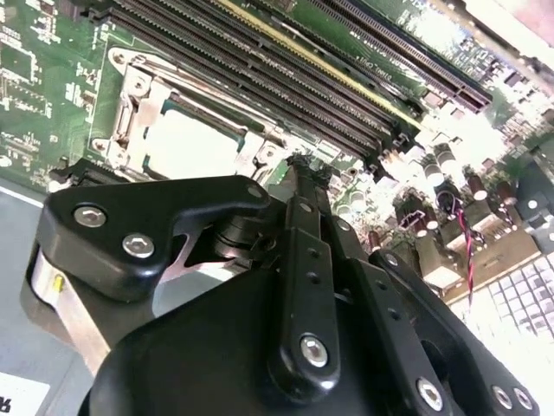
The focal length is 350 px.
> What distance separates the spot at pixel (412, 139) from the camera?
15 centimetres
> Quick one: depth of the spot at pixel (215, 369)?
6 centimetres
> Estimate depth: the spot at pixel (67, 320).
7 centimetres
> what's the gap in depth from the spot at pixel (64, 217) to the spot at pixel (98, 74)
9 centimetres
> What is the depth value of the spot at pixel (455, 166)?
16 centimetres
